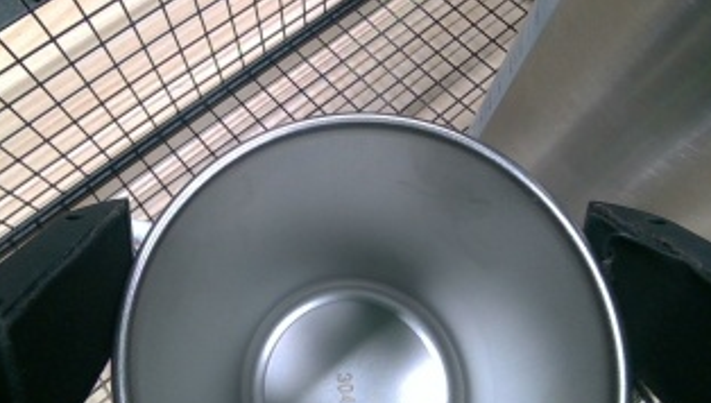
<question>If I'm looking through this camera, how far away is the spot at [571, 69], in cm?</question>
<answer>Roughly 11.1 centimeters</answer>
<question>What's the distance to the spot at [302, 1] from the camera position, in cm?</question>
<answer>Roughly 23.6 centimeters</answer>
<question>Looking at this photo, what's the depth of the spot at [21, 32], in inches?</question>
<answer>Roughly 9.4 inches</answer>
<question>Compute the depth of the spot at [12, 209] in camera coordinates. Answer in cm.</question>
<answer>Roughly 20.3 centimeters</answer>
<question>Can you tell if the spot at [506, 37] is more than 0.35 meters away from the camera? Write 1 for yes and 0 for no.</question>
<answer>0</answer>
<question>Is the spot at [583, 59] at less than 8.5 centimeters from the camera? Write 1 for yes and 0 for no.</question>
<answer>0</answer>
